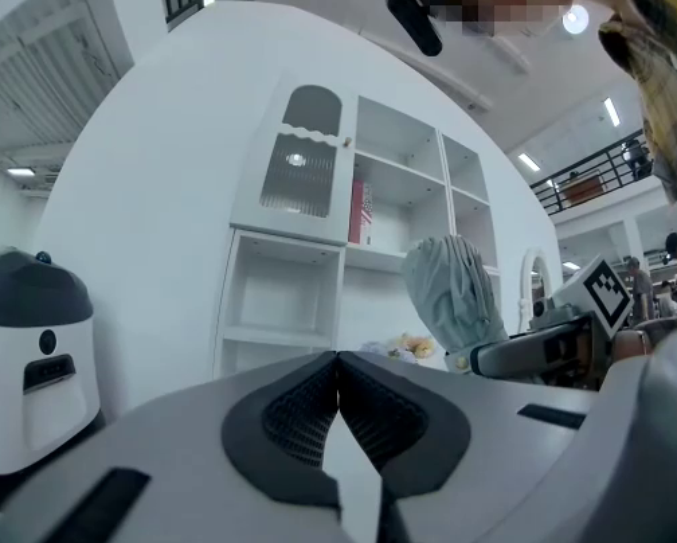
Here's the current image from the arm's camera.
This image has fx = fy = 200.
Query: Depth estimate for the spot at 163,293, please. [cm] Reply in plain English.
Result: From the look of it, the spot at 163,293 is 56.6 cm from the camera.
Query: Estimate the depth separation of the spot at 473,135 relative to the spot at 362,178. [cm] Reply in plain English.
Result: The camera's distance to the spot at 473,135 is greater than its distance to the spot at 362,178 by 57.0 cm.
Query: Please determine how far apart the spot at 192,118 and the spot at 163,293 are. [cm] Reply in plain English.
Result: The spot at 192,118 and the spot at 163,293 are 77.2 cm apart.
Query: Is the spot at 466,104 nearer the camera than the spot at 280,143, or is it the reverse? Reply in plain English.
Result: In the depth comparison of the spot at 466,104 and the spot at 280,143, the closer one is the spot at 280,143.
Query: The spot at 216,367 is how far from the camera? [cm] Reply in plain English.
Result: The depth at the spot at 216,367 is 38.8 cm.
